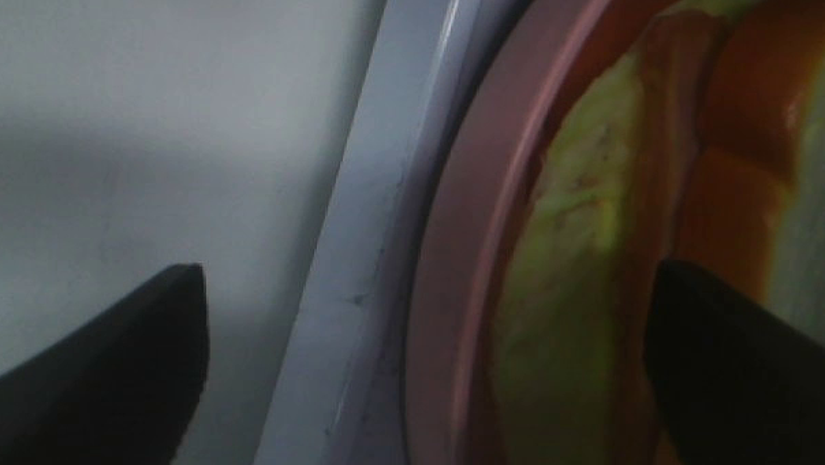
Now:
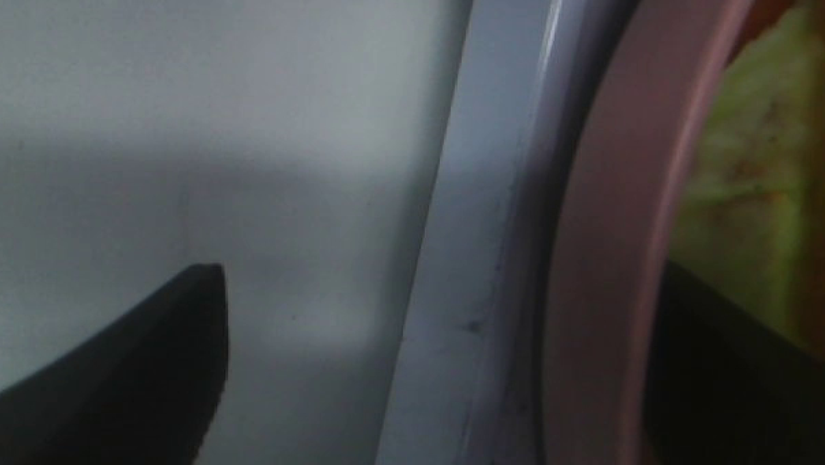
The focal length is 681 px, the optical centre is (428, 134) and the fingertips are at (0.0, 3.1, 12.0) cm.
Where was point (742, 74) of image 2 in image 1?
[589, 105]
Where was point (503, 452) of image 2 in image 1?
[375, 406]
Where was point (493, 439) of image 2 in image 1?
[368, 388]
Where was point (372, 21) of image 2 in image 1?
[292, 25]
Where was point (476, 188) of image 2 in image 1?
[369, 178]
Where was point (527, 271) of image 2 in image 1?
[405, 249]
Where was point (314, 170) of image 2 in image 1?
[231, 159]
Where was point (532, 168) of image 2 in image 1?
[416, 169]
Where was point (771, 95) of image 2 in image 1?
[607, 122]
